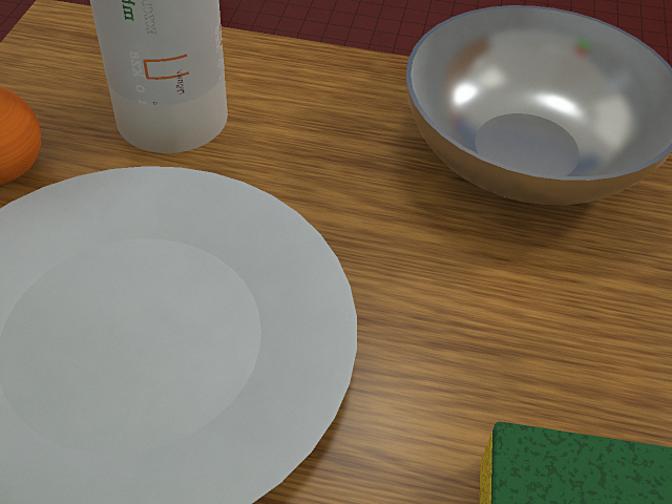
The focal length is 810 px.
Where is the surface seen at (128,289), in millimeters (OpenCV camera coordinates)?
(-116, 21, 452)

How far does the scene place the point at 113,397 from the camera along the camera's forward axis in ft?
1.336

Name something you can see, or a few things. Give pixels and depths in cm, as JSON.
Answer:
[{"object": "plate", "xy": [122, 347], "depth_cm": 42.7}, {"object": "bowl", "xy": [544, 103], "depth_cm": 57.2}]

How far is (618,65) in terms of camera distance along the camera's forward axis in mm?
552

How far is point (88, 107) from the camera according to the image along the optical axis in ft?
1.835

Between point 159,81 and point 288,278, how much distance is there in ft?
0.481

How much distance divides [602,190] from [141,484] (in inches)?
11.49

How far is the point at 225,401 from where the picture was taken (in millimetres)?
408

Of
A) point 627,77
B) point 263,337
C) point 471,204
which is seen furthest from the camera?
point 627,77

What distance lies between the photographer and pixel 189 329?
436mm

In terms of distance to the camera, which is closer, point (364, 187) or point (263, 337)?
point (263, 337)

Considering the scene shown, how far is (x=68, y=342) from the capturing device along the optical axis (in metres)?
0.427

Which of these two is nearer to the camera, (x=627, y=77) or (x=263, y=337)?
(x=263, y=337)

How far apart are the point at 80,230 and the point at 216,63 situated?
13.4cm

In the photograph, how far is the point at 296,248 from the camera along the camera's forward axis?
0.466m

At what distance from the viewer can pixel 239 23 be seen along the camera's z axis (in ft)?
6.523

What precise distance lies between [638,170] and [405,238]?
0.137 m

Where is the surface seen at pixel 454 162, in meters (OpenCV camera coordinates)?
(0.069, -0.053, 0.477)
